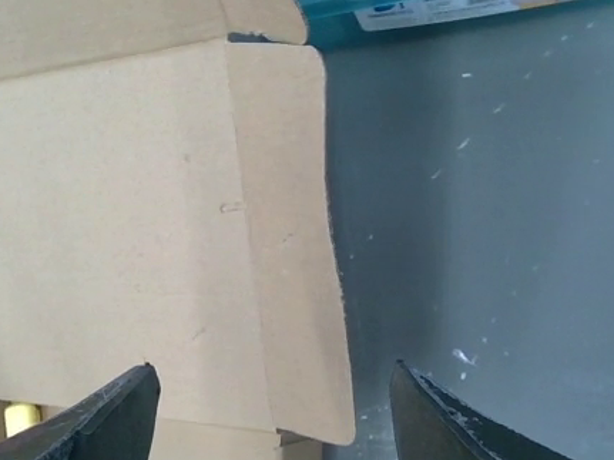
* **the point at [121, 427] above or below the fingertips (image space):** below
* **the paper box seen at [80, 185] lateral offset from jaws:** 10 centimetres left
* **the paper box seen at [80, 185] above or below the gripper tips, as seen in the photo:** above
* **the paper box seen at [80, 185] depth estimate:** 28 centimetres
